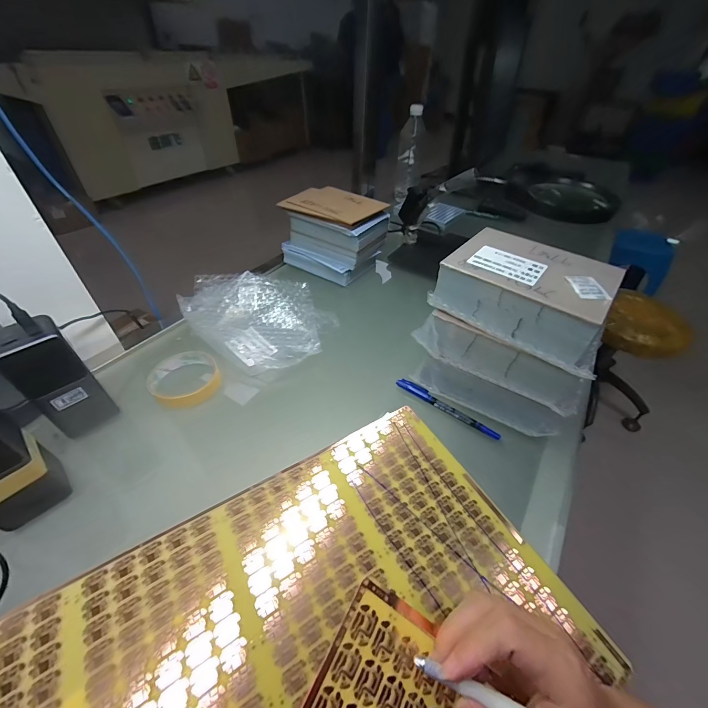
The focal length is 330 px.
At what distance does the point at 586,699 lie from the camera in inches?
6.81

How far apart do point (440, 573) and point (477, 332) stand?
9.08 inches

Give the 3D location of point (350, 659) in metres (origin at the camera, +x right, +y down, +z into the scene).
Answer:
(-0.002, 0.178, 0.190)

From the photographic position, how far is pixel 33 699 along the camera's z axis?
219 millimetres

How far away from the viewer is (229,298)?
1.601 feet

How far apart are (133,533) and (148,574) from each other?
0.22 m

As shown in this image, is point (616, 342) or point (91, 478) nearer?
point (91, 478)

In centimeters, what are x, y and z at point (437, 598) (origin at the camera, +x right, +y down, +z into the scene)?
(6.9, 20.3, 27.1)

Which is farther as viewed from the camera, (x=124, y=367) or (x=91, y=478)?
(x=124, y=367)

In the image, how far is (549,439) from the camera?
0.37 m

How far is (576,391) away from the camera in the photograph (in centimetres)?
34.9

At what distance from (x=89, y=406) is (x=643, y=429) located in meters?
1.67

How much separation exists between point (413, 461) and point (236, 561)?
193 millimetres

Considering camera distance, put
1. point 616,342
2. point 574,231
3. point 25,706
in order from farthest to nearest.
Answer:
point 616,342, point 574,231, point 25,706

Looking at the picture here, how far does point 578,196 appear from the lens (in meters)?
0.51

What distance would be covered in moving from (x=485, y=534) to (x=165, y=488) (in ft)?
1.47

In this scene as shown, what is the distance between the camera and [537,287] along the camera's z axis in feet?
1.01

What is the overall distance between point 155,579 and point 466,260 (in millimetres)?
409

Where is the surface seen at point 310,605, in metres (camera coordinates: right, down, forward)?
(-0.054, 0.309, 0.400)

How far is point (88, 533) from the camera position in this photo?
0.39 meters

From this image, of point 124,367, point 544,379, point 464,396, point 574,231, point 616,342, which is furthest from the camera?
point 616,342

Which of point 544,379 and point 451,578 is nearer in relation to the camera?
point 451,578

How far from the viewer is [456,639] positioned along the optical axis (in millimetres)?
193
